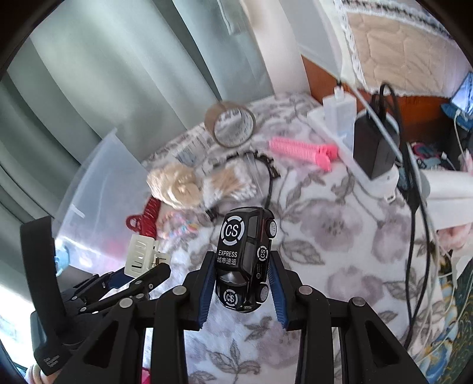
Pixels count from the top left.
<question>If the screen darkens row by row starting at the bottom, which of the tape roll or the black toy car goes dark first?</question>
<answer>The black toy car</answer>
<question>Cropping in from just one edge, from which edge, bottom or top, would the tape roll survive longer than the black toy car?</question>
<answer>Bottom</answer>
<question>If a depth cutoff kept only the closer of the tape roll and the black toy car, would the tape roll be cut out?</question>
<answer>Yes</answer>
